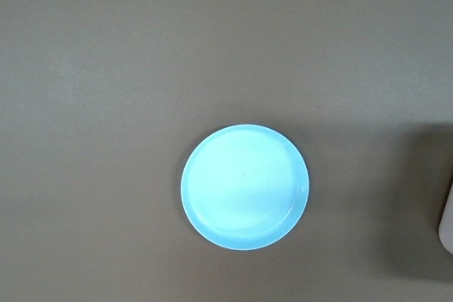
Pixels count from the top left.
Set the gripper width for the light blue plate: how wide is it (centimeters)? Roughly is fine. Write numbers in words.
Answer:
Eighteen centimetres
